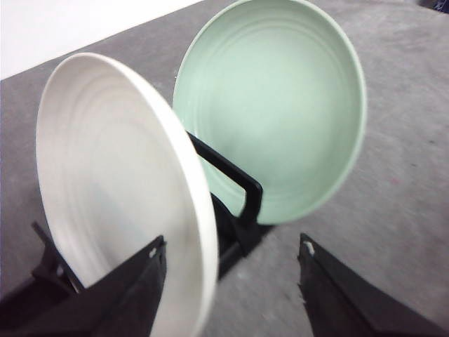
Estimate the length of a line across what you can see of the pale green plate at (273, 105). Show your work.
Actual span ≈ 19.5 cm
Opposite edges: (214, 15), (343, 180)
Apparent span = sqrt((343 - 214)^2 + (180 - 15)^2) = 209 px
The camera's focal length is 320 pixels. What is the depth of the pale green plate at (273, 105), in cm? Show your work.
Distance from the camera = focal length * actual span / apparent span = 320 * 19.5 / 209 = 29.9 cm
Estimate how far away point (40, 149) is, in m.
0.281
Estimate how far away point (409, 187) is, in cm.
36.1
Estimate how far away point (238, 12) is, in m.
0.301
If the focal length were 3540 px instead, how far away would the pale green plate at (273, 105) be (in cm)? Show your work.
Distance from the camera = focal length * actual span / apparent span = 3540 * 19.5 / 209 = 330.3 cm
